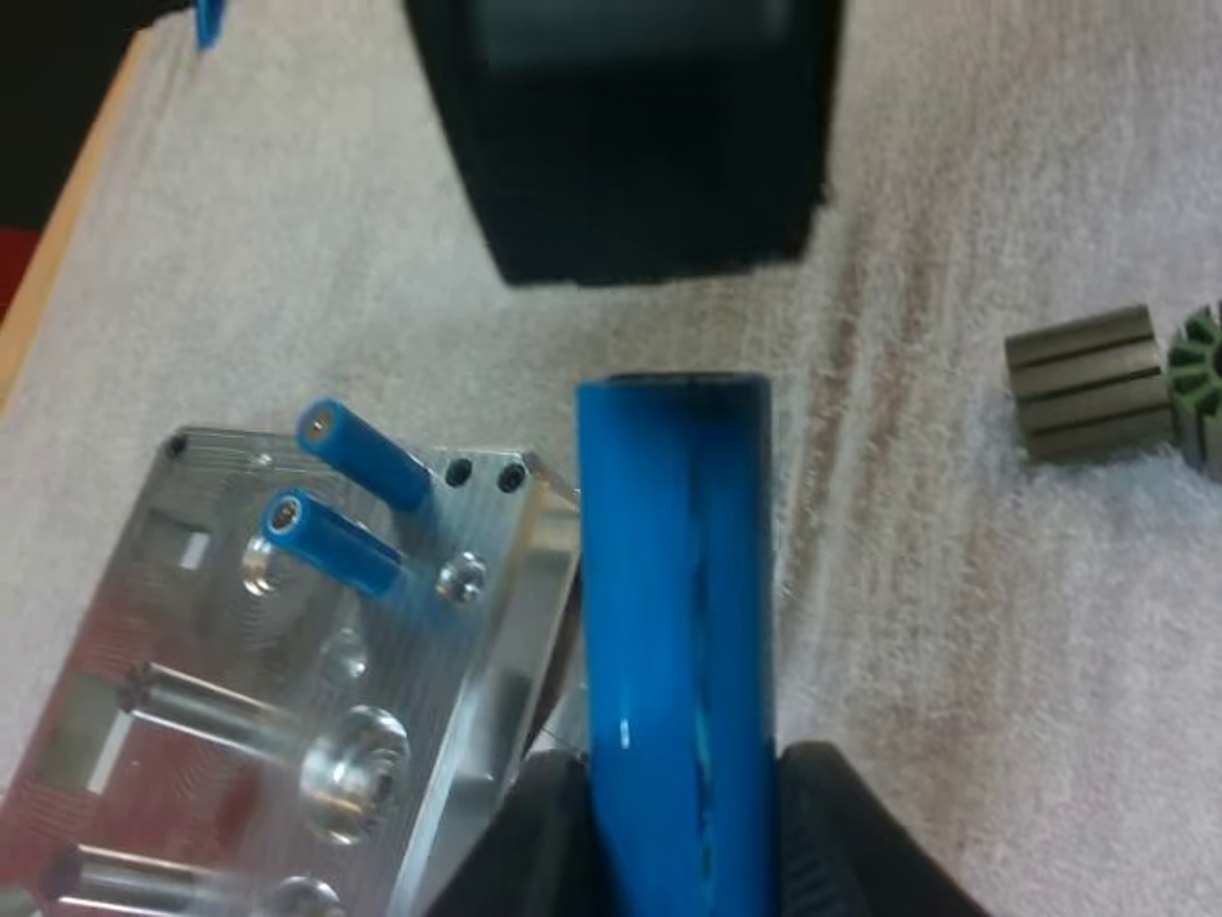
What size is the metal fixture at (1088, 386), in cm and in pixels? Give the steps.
Real size ≈ 4.0 cm
Edge pixels: (1073, 322), (1105, 454)
Apparent size = √((1105 − 1073)² + (454 − 322)²) = 136 px
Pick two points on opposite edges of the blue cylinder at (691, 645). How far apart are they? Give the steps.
Real size ≈ 1.5 cm
Edge pixels: (587, 647), (771, 644)
Apparent size = √((771 − 587)² + (647 − 644)²) = 184 px
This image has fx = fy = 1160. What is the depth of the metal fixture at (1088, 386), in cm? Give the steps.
Distance = focal length × real size ÷ apparent size = 1160 × 4.0 ÷ 136 = 34.1 cm
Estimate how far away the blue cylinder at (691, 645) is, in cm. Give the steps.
Distance = focal length × real size ÷ apparent size = 1160 × 1.5 ÷ 184 = 9.5 cm
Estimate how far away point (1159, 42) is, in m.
0.409
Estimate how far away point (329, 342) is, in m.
0.538
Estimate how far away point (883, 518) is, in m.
0.380
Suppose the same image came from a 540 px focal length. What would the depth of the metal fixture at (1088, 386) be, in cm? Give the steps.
Distance = focal length × real size ÷ apparent size = 540 × 4.0 ÷ 136 = 15.9 cm
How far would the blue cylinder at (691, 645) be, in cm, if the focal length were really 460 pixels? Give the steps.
Distance = focal length × real size ÷ apparent size = 460 × 1.5 ÷ 184 = 3.8 cm
